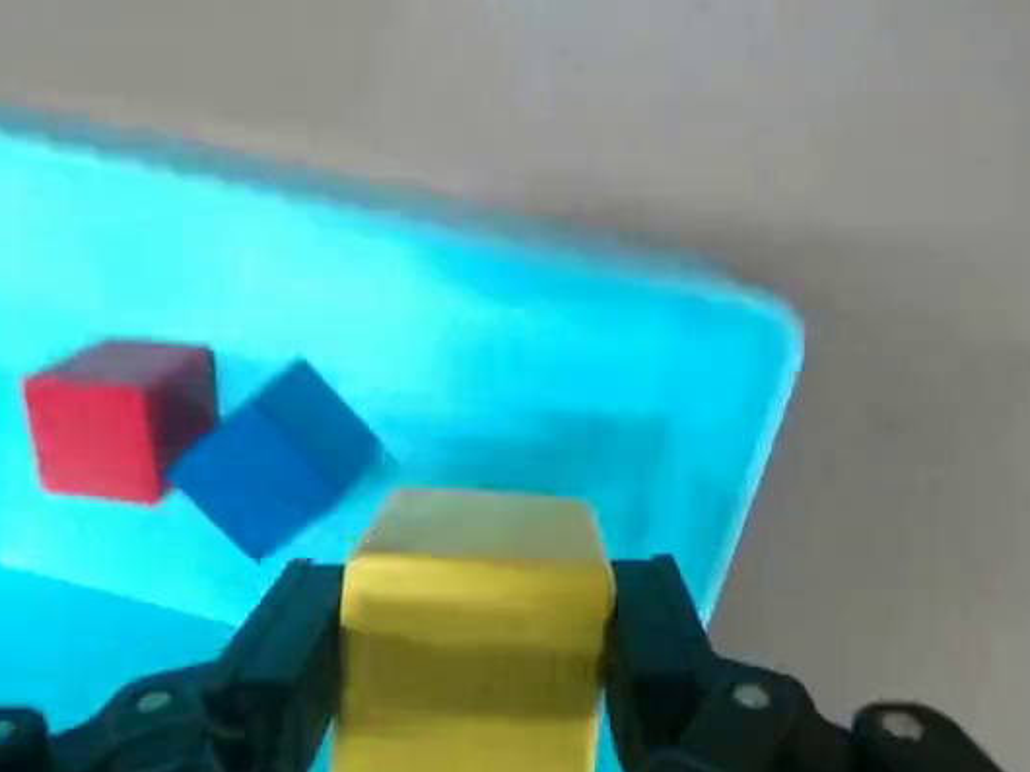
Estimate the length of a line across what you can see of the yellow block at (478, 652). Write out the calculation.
True size ≈ 4.2 cm
Edges: (345, 644), (599, 661)
Size in the image = √((599 - 345)² + (661 - 644)²) = 255 px
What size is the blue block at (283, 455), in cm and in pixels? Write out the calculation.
True size ≈ 6.7 cm
Edges: (213, 520), (343, 401)
Size in the image = √((343 - 213)² + (520 - 401)²) = 176 px
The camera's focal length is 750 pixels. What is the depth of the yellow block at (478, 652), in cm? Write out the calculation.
Depth = focal length · true size / size in the image = 750 · 4.2 / 255 = 12.4 cm
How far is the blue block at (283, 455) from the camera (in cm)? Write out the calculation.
Depth = focal length · true size / size in the image = 750 · 6.7 / 176 = 28.6 cm
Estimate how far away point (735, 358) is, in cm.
23.4
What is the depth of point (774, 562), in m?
0.316
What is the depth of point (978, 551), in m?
0.304
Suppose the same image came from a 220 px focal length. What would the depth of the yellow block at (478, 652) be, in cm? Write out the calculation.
Depth = focal length · true size / size in the image = 220 · 4.2 / 255 = 3.6 cm
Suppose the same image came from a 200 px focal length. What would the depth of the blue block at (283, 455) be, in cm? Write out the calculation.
Depth = focal length · true size / size in the image = 200 · 6.7 / 176 = 7.6 cm
